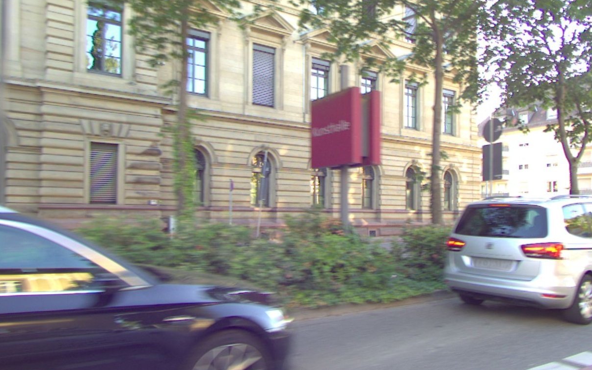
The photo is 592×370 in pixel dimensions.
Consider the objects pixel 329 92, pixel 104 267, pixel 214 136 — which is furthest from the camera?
pixel 214 136

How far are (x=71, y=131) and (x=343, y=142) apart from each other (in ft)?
39.7

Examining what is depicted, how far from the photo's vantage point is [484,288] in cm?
679

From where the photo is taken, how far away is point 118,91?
17510mm

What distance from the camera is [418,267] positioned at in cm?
933

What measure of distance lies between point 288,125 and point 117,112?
8.41 meters

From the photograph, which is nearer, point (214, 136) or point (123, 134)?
point (123, 134)

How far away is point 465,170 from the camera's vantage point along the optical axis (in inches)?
1250

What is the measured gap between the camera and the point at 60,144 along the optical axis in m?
16.5

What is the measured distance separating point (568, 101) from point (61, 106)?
16371mm

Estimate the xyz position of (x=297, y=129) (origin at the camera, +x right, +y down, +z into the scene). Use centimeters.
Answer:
(7, -261, 2378)

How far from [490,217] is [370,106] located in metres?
2.83

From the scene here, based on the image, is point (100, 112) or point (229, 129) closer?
point (100, 112)

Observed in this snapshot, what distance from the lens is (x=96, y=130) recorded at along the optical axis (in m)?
17.2

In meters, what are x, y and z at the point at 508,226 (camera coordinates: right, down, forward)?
(2.88, 0.54, 6.66)

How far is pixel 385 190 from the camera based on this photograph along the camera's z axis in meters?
27.3

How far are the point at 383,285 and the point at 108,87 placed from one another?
43.9 ft

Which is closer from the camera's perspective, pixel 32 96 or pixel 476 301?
pixel 476 301

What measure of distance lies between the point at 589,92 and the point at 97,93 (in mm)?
16925

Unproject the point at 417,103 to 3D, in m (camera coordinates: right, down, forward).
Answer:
(7.21, -4.68, 29.42)

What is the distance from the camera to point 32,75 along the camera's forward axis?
15.8 meters

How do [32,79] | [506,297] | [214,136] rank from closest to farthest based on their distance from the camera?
[506,297] → [32,79] → [214,136]

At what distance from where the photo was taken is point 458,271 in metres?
7.17
